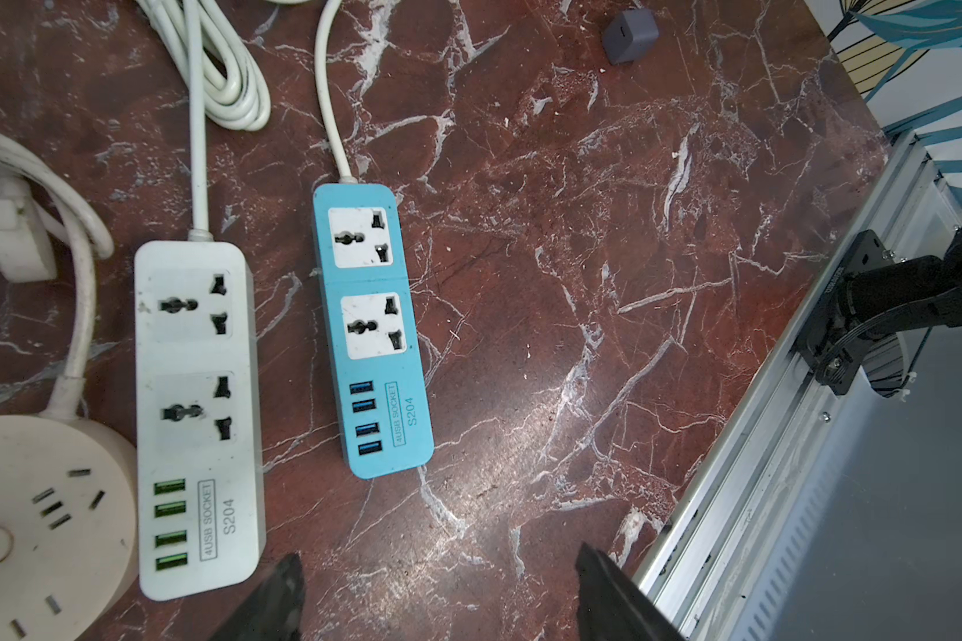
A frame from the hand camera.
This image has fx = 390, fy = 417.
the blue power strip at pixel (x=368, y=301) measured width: 4.9 centimeters.
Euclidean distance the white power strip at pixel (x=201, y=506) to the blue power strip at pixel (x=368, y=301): 12.7 centimeters.
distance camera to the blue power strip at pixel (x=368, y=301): 22.6 centimeters.
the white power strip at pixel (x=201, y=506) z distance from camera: 18.5 centimeters.
